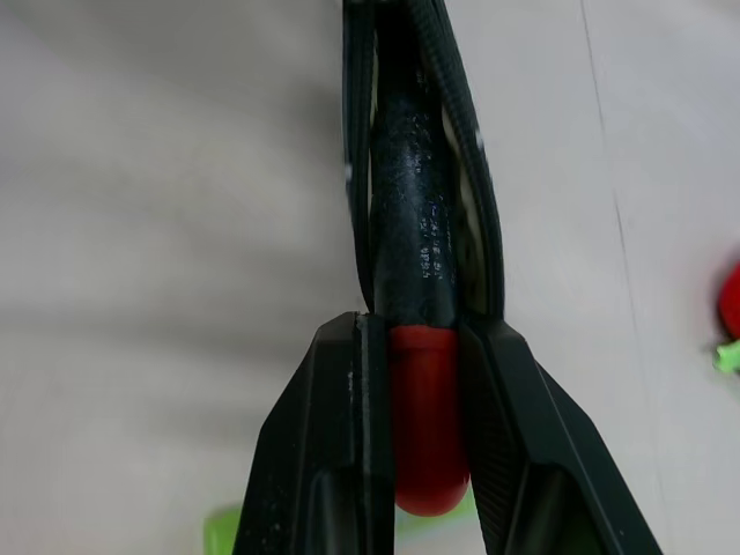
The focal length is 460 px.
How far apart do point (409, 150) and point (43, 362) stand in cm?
12.7

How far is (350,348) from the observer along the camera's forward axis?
75mm

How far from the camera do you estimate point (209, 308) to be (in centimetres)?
16.3

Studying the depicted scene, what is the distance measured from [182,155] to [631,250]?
26.6cm

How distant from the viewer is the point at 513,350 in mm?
74

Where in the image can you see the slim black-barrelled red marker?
[417, 289]

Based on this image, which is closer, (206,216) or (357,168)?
(357,168)

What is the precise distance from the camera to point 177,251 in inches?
6.39

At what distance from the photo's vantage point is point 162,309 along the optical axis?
0.510 ft

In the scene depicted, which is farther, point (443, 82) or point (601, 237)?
point (601, 237)

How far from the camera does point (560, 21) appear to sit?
0.307 meters

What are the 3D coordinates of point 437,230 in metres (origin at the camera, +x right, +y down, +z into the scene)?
(0.015, -0.010, 0.093)

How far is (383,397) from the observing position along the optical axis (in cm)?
6.6

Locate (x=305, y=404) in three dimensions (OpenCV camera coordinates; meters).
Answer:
(-0.008, 0.018, 0.065)

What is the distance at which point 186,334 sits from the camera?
6.19 inches

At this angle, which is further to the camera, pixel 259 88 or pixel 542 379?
pixel 259 88

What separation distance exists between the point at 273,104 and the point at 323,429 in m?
0.163

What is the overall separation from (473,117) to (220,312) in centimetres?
11.1
